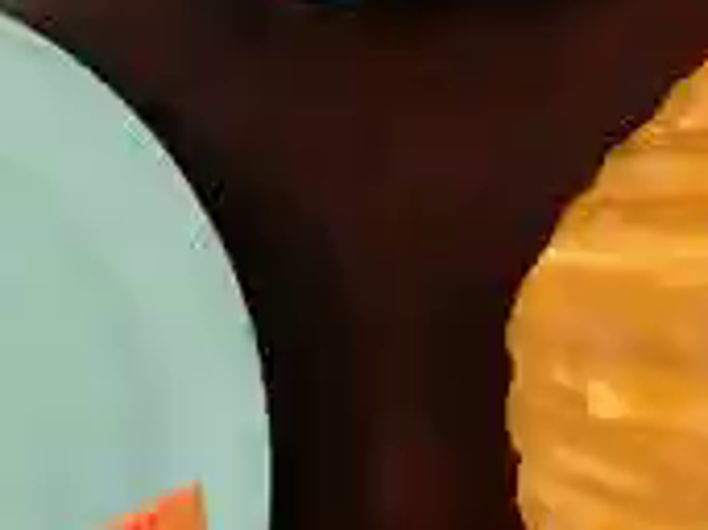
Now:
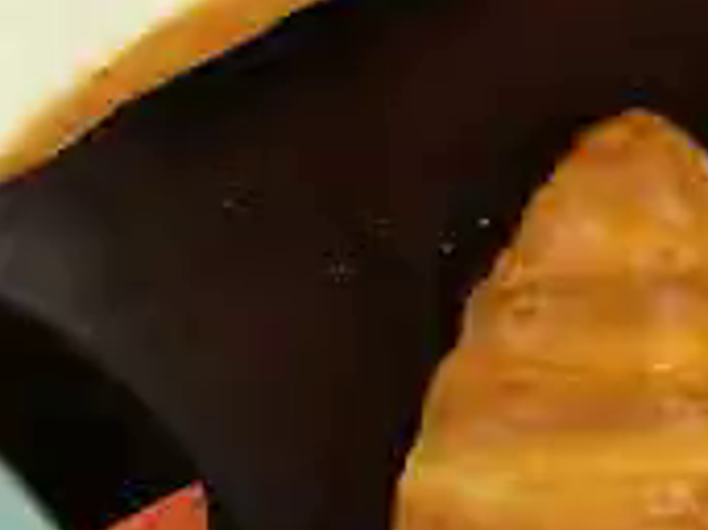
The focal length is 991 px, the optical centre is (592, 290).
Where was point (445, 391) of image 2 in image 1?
[577, 212]
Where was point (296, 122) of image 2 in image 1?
[494, 25]
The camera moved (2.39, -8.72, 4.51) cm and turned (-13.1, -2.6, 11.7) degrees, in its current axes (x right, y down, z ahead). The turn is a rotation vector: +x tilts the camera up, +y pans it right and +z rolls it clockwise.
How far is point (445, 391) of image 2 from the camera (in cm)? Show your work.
In image 1: (577, 212)
Lens distortion: small
Without the rotation = (577, 212) rotated by (13.1, 2.6, -11.7) degrees = (582, -22)
Parallax in y = -22 − 391 = -413 px
Pixels from centre = -22 − 290 = -312 px
Depth = (focal length × move down − pixels from centre × move ahead) / parallax = (991 × (-8.72) − (-312) × 4.51) / (-413) = (-8641.52 − (-1407.12)) / (-413) = -7234.4 / (-413) = 17.5 cm
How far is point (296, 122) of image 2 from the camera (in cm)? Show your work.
In image 1: (494, 25)
Lens distortion: small
Without the rotation = (494, 25) rotated by (13.1, 2.6, -11.7) degrees = (452, -211)
Parallax in y = -211 − 122 = -333 px
Pixels from centre = -211 − 290 = -501 px
Depth = (focal length × move down − pixels from centre × move ahead) / parallax = (991 × (-8.72) − (-501) × 4.51) / (-333) = (-8641.52 − (-2259.51)) / (-333) = -6382.01 / (-333) = 19.2 cm
